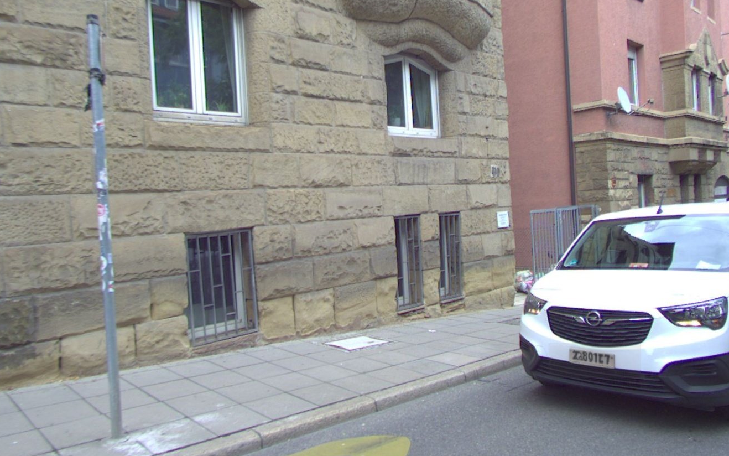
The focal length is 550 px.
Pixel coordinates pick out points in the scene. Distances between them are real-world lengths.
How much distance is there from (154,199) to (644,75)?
16000 millimetres

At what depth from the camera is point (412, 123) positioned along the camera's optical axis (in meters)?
11.5

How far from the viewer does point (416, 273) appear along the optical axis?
930 centimetres

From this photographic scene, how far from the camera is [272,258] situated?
7073 mm

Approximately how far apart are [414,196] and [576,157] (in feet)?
26.5

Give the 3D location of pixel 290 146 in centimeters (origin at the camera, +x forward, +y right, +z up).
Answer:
(735, -101, 105)

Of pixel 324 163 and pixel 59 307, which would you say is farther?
pixel 324 163

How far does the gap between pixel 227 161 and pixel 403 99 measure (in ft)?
13.2

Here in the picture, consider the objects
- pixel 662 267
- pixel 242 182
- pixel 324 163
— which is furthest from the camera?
pixel 324 163

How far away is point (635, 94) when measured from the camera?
17.3m

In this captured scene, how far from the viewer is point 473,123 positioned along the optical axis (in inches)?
411

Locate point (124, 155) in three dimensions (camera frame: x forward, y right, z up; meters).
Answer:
(5.72, -2.60, 0.76)

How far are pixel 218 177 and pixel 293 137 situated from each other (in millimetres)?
1305

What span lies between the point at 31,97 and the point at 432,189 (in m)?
6.29

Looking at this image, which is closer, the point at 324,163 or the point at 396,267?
the point at 324,163

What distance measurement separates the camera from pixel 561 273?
5.61m

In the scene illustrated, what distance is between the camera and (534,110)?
16200 mm

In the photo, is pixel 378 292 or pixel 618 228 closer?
pixel 618 228

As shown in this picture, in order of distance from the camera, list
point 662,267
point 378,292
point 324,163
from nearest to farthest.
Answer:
point 662,267
point 324,163
point 378,292

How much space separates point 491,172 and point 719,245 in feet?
16.5

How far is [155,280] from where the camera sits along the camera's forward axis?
19.5ft

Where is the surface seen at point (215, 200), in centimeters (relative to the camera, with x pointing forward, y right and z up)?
(648, -180, 33)

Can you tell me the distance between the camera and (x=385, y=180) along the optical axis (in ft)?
28.6
